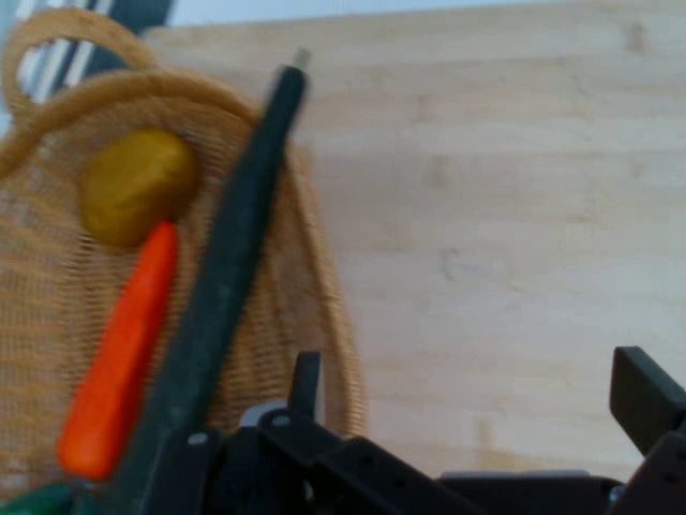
(1) Find the depth of pixel 450,187.
Solution: about 44.4cm
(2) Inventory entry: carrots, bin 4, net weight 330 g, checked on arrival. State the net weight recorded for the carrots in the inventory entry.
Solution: 330 g
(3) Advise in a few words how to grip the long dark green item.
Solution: Grip gently around its middle.
(4) More than 21cm between the camera and pixel 582,466? Reply YES or NO.
Solution: YES
(5) Range to the red-orange vegetable near 118,353?
Solution: about 41.7cm
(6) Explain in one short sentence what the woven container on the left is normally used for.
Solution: It is normally used for holding or carrying items such as food.
(7) How far from the camera would you say pixel 251,387 is?
Solution: about 42.4cm
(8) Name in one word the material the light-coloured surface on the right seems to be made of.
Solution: Wood
